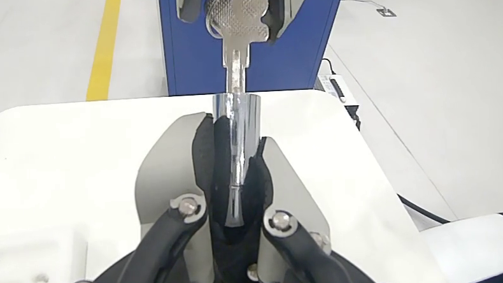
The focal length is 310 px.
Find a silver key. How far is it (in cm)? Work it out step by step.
Location: (235, 13)
Edges: (208, 32), (268, 31)
Size in the image = sqrt((268 - 208)**2 + (32 - 31)**2) = 60 px
Actual size ~ 2.5 cm
Depth = focal length * actual size / size in the image = 310 * 2.5 / 60 = 12.9 cm
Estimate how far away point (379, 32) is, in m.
2.11
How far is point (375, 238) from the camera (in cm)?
38.1
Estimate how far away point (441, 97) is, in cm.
166.4
